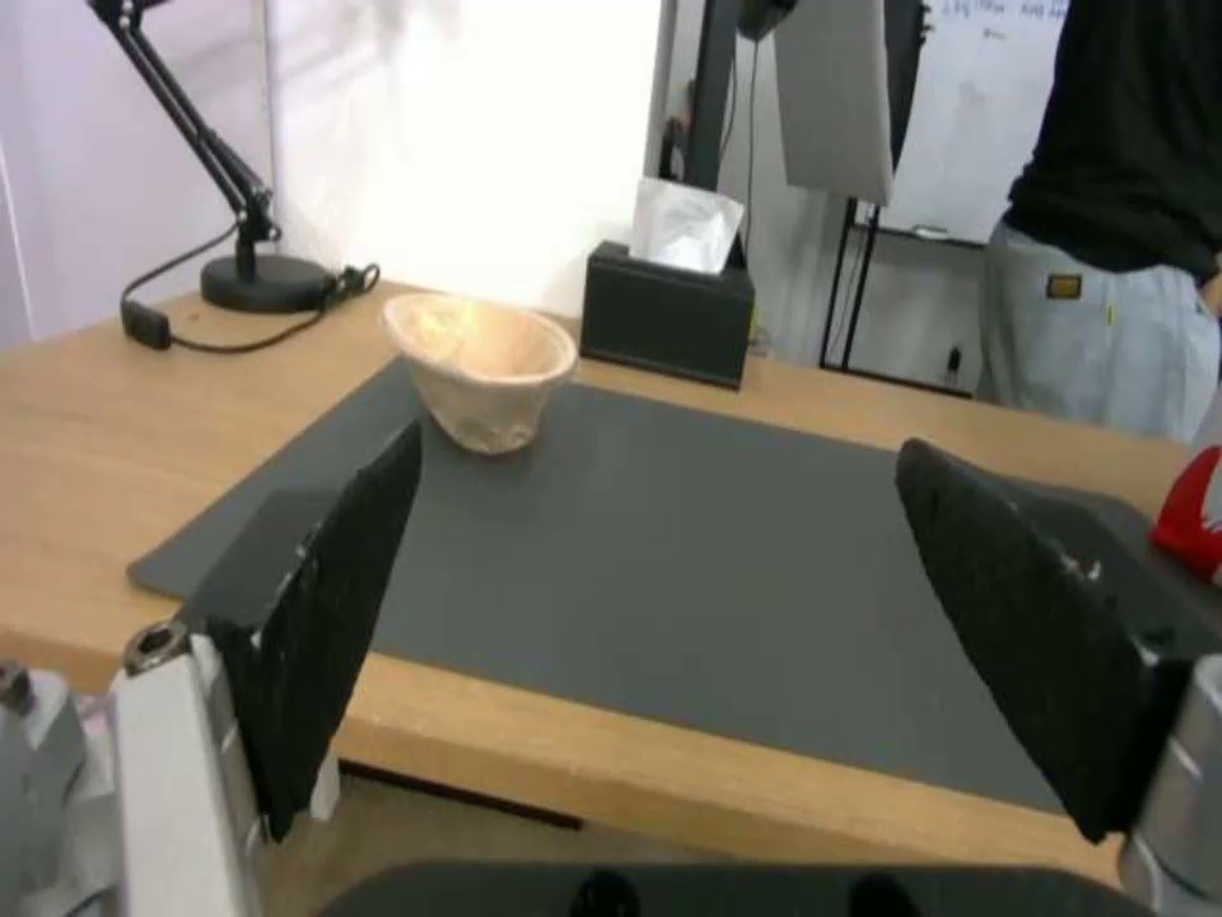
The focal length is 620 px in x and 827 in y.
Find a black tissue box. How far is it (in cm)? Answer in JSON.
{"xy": [663, 320], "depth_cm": 73.7}
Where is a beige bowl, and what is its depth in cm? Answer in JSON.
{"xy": [481, 386], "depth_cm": 44.5}
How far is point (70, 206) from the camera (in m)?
0.895
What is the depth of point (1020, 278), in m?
1.160
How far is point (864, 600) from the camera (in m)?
0.417
